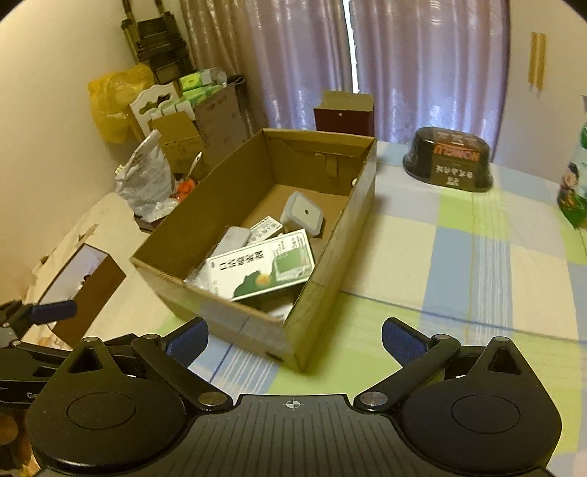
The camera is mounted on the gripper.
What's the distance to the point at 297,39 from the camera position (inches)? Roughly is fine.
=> It's roughly 45 in from the lens.
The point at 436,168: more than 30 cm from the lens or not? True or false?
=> True.
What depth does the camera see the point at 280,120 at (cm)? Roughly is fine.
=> 160 cm.
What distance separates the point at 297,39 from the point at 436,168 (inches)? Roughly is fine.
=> Roughly 49 in in a straight line.
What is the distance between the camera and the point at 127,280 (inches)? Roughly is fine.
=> It's 33 in away.
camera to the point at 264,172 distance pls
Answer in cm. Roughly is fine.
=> Approximately 51 cm.
